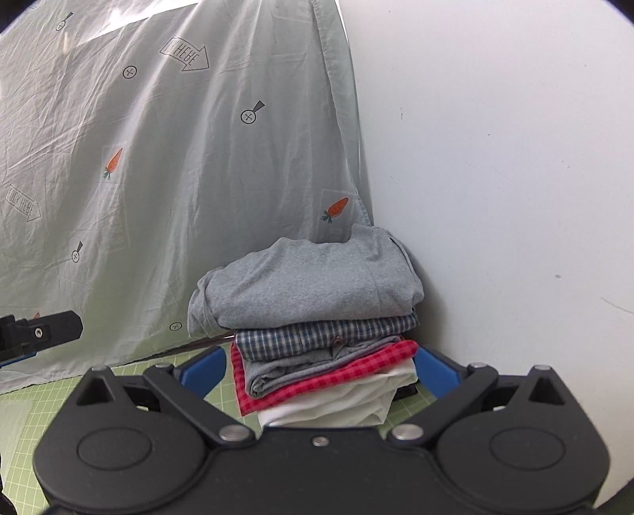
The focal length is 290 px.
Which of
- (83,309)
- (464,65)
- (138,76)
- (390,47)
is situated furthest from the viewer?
(83,309)

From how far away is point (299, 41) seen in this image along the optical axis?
1.383ft

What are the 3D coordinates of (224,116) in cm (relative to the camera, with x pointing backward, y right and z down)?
(-45.1, -17.8, -28.2)

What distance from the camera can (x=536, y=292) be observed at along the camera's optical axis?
0.775 ft

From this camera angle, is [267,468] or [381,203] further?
[381,203]

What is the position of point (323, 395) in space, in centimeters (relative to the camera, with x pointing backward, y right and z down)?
(-35.8, -0.1, 15.5)

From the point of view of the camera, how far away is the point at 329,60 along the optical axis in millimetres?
446

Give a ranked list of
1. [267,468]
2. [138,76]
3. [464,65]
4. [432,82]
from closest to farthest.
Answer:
1. [267,468]
2. [464,65]
3. [432,82]
4. [138,76]

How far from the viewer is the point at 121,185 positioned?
1.476 ft

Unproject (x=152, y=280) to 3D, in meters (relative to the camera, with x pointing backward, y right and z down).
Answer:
(-0.552, -0.363, 0.012)

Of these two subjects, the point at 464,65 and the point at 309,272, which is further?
the point at 309,272

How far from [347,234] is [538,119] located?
0.47 metres

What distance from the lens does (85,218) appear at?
0.46 metres

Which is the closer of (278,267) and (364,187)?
(278,267)

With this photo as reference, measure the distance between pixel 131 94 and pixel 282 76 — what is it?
0.30 m

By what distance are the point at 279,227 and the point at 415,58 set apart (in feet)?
1.30

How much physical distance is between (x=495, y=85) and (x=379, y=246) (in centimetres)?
31.5

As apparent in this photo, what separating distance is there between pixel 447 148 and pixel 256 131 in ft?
1.11

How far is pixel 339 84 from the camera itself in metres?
0.47

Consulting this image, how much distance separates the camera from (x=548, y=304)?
8.73 inches

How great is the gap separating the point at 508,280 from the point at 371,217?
13.29 inches

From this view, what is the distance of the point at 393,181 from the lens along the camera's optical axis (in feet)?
1.49

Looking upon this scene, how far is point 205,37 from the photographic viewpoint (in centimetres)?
37.7
